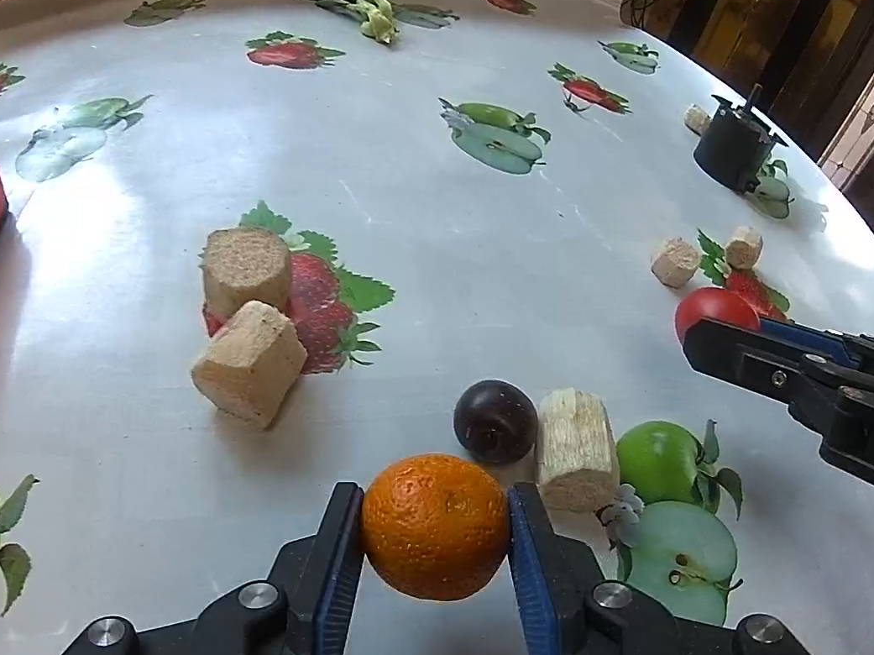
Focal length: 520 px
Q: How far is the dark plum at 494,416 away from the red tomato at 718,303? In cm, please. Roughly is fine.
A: About 9 cm
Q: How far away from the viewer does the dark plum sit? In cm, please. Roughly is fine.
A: About 16 cm
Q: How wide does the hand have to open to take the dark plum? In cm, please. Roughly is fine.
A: About 3 cm
